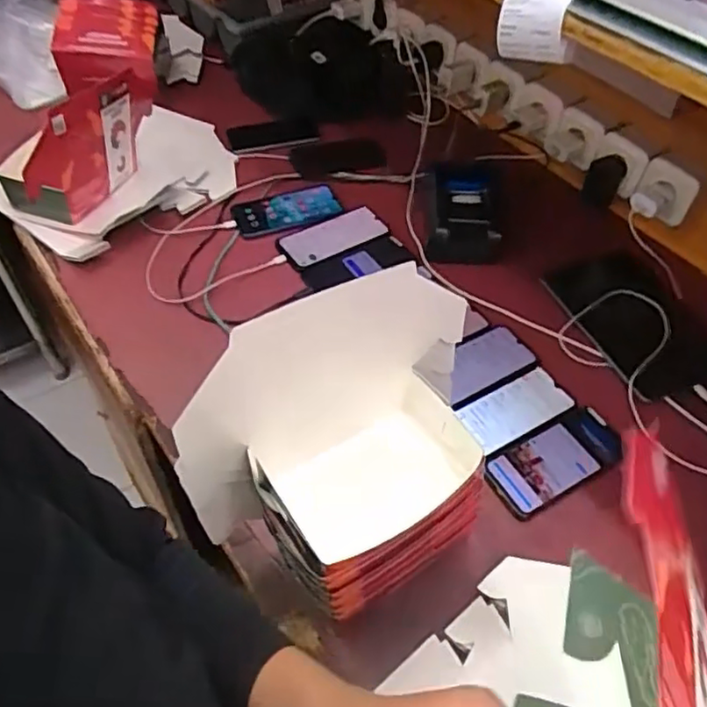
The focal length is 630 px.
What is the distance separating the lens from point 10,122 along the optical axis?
121.0cm

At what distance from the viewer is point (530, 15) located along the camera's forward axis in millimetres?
538

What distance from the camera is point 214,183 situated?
1.083 m

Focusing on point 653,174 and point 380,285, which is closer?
point 380,285

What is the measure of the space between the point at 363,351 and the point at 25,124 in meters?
0.987

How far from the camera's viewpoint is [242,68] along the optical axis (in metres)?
1.351

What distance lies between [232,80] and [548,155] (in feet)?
2.409

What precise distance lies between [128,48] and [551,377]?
35.78 inches

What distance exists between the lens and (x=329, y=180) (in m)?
1.089

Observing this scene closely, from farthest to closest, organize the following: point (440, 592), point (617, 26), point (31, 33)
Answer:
1. point (31, 33)
2. point (440, 592)
3. point (617, 26)

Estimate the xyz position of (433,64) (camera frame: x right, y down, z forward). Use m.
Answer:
(0.149, -0.537, 1.180)

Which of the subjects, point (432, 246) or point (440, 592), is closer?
point (440, 592)

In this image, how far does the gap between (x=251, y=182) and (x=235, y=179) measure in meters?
0.027

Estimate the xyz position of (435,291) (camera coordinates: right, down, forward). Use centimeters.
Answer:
(7.2, -5.4, 55.0)

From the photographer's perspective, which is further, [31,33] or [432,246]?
[31,33]

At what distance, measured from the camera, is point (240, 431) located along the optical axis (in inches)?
20.99

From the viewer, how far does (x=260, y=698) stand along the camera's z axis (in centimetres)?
32.0

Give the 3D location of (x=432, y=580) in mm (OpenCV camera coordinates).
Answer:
(82, 234, 644)

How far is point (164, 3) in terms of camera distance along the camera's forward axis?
1504mm

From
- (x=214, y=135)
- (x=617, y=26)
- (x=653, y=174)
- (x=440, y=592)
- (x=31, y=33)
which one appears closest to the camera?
(x=617, y=26)

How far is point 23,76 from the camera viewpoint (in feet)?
4.062

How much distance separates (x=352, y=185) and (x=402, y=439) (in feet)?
1.728

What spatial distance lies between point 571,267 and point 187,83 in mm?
879
